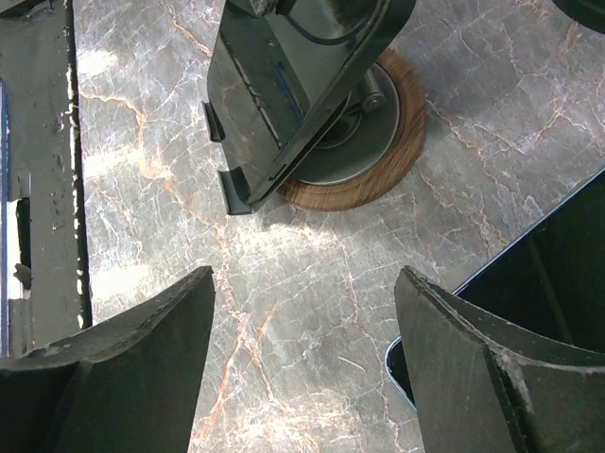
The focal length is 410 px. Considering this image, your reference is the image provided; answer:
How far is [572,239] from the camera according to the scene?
0.548ft

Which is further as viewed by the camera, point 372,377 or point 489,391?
point 372,377

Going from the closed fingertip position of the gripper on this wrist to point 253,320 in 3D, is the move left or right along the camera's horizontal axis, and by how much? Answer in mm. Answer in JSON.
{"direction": "left", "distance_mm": 26}

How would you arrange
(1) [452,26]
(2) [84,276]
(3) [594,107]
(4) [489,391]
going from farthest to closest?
(2) [84,276]
(1) [452,26]
(3) [594,107]
(4) [489,391]

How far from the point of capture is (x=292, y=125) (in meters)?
0.159

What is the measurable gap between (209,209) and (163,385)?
0.148 meters

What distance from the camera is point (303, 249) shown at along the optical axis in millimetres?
211

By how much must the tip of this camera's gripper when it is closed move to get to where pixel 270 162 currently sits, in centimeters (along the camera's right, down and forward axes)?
(-1.4, -4.5, 2.7)

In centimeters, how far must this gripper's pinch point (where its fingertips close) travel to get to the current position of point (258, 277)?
7.1

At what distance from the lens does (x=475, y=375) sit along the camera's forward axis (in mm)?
77

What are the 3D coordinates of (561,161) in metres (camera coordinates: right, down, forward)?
(0.117, -0.029, 0.181)

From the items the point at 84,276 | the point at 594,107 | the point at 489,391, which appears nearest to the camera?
the point at 489,391

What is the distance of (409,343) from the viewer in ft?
0.415

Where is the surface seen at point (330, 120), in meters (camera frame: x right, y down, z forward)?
(0.011, -0.041, 0.156)

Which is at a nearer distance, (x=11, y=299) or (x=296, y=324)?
(x=296, y=324)

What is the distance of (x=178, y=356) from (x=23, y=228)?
0.233 metres

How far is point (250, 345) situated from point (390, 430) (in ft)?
0.257

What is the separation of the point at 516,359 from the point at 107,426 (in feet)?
0.229

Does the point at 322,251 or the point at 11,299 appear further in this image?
the point at 11,299

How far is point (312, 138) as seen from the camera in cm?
16.6

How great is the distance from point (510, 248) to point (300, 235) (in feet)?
0.326

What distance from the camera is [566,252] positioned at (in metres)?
0.167

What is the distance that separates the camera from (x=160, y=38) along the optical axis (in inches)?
10.78

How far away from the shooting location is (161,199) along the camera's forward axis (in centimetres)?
24.6

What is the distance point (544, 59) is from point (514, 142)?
0.044 m

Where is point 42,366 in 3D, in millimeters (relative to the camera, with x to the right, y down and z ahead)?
(-39, 21, 61)

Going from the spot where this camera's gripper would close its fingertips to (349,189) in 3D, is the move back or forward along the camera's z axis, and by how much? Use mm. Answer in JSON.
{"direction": "forward", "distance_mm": 51}
